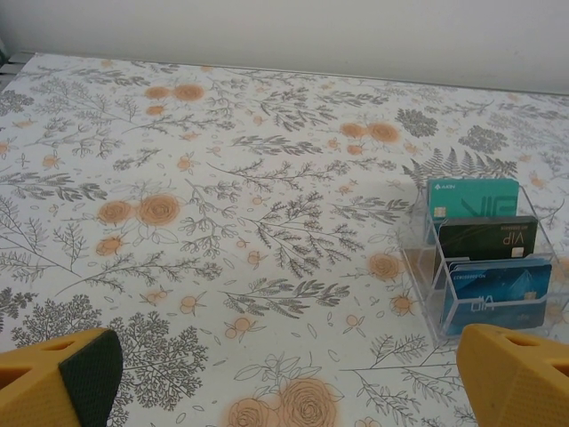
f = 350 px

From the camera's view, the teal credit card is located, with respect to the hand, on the right.
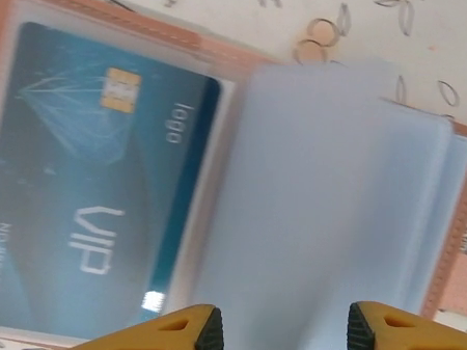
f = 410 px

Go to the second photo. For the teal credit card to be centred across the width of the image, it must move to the right.
